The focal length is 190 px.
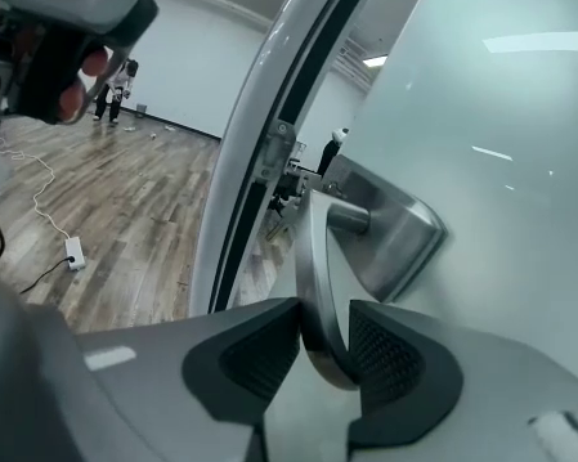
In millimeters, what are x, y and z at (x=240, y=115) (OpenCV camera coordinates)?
(-56, -121, 187)

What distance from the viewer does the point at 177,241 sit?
1.424 m

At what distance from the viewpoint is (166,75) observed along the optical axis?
2876 mm

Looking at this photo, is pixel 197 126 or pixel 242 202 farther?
pixel 197 126

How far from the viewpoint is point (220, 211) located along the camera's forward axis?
0.242 m

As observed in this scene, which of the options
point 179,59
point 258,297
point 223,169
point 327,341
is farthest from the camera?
point 179,59

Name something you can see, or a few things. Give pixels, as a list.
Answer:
- handle (322, 291)

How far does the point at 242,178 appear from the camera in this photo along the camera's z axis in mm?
220

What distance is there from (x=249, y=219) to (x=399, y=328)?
225 millimetres

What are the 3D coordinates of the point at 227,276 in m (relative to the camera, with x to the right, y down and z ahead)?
(-0.101, 0.074, 0.319)

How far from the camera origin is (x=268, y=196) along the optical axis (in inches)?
9.96

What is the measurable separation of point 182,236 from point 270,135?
1.534 meters

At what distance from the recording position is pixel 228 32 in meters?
2.657

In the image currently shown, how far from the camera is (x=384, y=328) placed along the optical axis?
0.075 m

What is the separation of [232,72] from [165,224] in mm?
3482

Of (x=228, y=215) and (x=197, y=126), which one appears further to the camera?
(x=197, y=126)

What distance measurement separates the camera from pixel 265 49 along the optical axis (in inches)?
6.01

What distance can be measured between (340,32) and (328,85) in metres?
4.536
